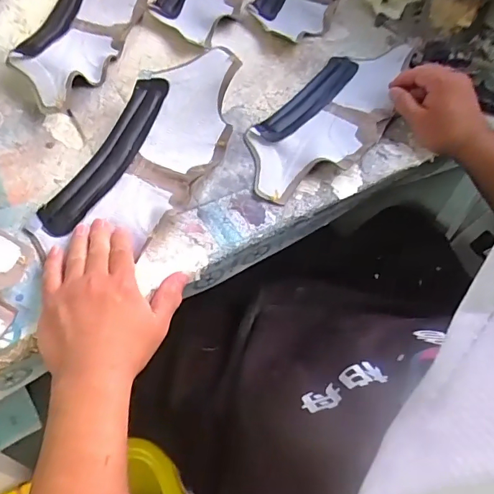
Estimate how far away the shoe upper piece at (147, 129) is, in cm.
54.4
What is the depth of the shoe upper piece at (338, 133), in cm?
61.5
